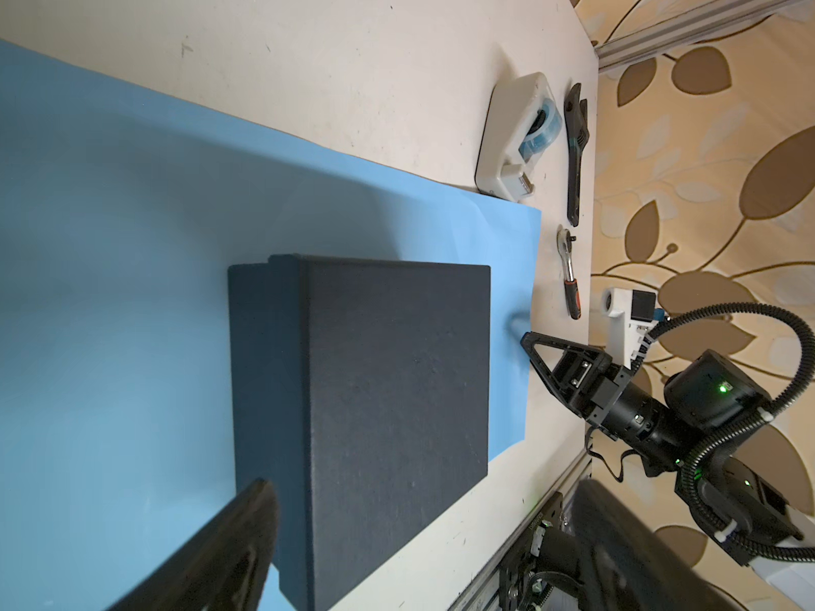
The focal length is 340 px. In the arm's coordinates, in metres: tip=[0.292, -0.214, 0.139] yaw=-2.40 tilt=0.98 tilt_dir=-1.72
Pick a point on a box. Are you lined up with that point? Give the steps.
Box: pixel (394, 369)
Where the gripper would land if lowered vertically: (319, 459)
Error right in the picture ~ 0.037 m
Error up in the picture ~ 0.029 m
Picture right, in the arm's axes = (cos(yaw), sin(yaw)) = (cos(-2.40), sin(-2.40)) = (-0.737, -0.675)
Picture up, in the arm's axes = (-sin(yaw), cos(yaw)) = (0.675, -0.737)
Move = error right * picture right + error up * picture up = 0.037 * (-0.737, -0.675) + 0.029 * (0.675, -0.737) = (-0.008, -0.046) m
New position = tip + move = (0.292, -0.214) + (-0.008, -0.046) = (0.284, -0.260) m
Length of the move = sqrt((-0.008)**2 + (-0.046)**2) = 0.047 m
Lined up (within 0.02 m)? 0.047 >= 0.02, so no
